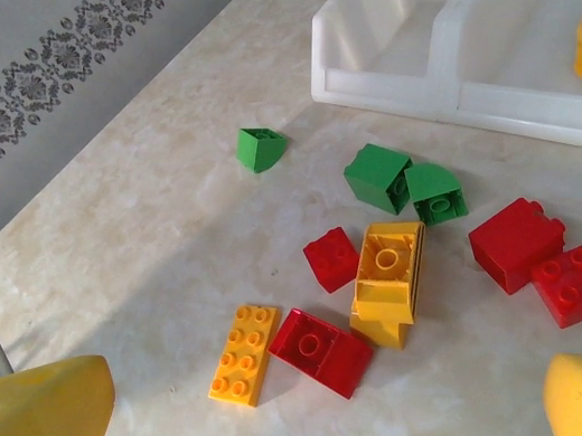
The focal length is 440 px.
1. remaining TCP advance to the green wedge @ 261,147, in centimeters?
About 29.9 cm.
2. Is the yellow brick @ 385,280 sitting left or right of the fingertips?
For the yellow brick @ 385,280, it's right.
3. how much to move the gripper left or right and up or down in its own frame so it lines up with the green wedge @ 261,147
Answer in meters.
The alignment correction needed for the green wedge @ 261,147 in the end effector's frame is 0.056 m left and 0.043 m down.
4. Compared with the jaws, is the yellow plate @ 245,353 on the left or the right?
That's left.
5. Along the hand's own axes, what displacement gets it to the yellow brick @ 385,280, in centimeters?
It's 3.3 cm right, 7.0 cm down and 13.7 cm forward.
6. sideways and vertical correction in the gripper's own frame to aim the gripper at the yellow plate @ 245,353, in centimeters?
It's 5.4 cm left and 13.8 cm down.
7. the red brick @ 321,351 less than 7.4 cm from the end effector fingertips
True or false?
False
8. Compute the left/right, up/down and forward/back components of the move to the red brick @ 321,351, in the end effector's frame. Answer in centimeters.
The fingertips will meet the red brick @ 321,351 after a gripper-frame move of 0.3 cm left, 11.4 cm down and 12.8 cm forward.
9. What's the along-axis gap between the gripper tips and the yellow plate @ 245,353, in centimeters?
That'd be 15.2 cm.
